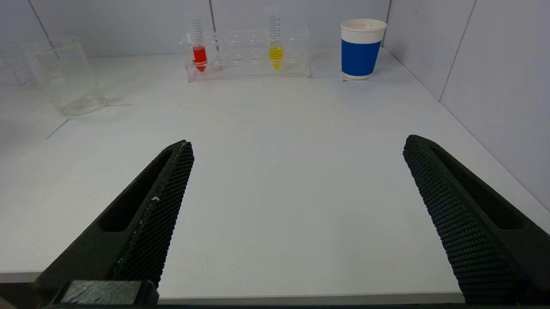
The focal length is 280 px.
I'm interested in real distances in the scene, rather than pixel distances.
Distance (the point at 503,101, the point at 114,81) = 64.3 centimeters
the point at 360,173 / the point at 156,72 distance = 48.6 centimeters
depth separation the point at 503,101 to the point at 209,29 = 33.3 centimeters
the point at 114,81 distance to camera = 56.1 centimeters
camera range gap the point at 156,72 over the point at 360,173 = 27.2 centimeters
the point at 115,136/the point at 183,257 closer to camera = the point at 183,257
range the point at 209,29 to the point at 183,257 = 56.8 centimeters
